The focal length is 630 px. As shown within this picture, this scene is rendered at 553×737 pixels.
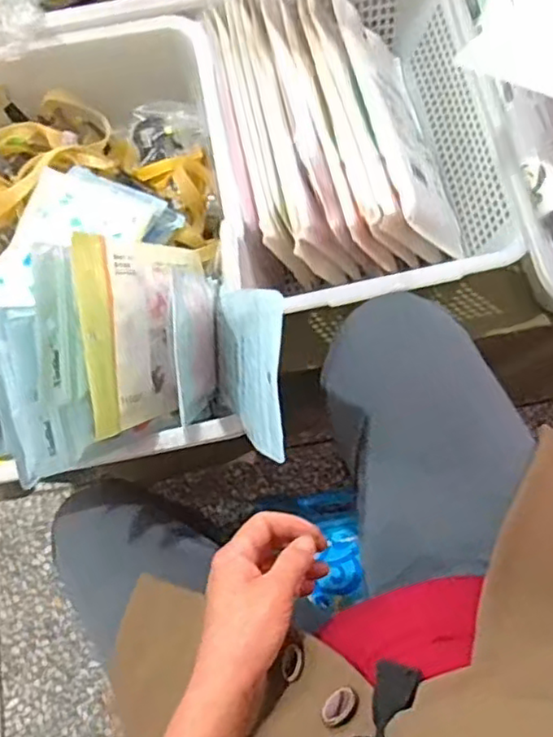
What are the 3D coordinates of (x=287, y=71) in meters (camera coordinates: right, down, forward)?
(0.011, -0.296, 0.620)

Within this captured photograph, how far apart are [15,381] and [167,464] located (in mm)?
642

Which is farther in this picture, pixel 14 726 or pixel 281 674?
pixel 14 726

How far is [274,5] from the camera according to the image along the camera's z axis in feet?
2.074

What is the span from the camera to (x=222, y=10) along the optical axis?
24.63 inches

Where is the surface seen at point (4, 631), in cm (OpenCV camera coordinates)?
(-45.4, 43.8, 106.1)

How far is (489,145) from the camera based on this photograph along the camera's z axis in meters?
0.630

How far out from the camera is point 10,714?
1.032 metres

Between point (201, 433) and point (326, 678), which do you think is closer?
point (326, 678)

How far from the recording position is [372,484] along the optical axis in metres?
0.557

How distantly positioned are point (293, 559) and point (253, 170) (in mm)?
354

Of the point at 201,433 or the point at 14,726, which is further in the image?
the point at 14,726

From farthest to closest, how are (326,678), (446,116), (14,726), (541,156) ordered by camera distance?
(14,726) → (446,116) → (541,156) → (326,678)

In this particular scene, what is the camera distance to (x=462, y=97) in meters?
0.674

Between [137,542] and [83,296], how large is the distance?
0.946 ft

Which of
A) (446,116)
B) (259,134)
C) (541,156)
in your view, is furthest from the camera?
(446,116)

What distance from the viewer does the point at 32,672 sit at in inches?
41.05

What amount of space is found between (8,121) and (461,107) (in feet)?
1.678

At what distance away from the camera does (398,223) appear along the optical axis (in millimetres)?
571

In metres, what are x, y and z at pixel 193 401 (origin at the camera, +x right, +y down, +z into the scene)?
(-0.063, 0.025, 0.484)

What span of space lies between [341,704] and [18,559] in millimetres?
872

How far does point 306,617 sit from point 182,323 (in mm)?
340

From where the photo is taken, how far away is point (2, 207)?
687 mm
